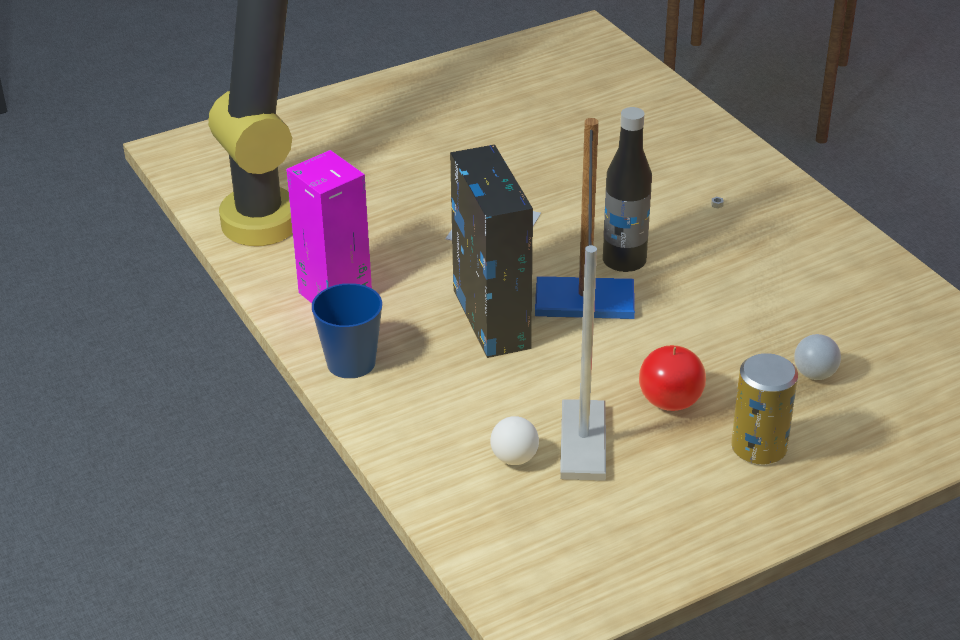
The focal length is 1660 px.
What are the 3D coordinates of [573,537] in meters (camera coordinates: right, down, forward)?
(0.105, 0.243, 1.855)

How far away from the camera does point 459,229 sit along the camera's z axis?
2.107 m

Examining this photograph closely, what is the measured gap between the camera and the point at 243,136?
2180 millimetres

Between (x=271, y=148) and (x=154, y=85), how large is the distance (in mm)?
2095

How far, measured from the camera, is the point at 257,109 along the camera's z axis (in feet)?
7.171

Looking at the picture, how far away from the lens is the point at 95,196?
3.815 metres

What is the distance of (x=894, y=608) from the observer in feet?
9.252

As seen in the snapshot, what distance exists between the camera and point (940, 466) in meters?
1.939

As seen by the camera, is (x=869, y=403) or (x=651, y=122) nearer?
(x=869, y=403)

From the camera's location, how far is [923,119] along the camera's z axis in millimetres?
4043

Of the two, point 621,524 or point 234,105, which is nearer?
point 621,524

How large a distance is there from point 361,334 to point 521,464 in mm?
256

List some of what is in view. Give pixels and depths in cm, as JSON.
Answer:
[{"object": "ball", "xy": [817, 357], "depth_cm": 202.4}]

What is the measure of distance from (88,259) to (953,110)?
6.903 ft

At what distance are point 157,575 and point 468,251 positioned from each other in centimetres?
111.4

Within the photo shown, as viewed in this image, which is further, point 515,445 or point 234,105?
point 234,105

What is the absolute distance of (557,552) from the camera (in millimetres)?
1837

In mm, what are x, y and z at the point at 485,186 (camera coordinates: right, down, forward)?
(7, -162, 2013)
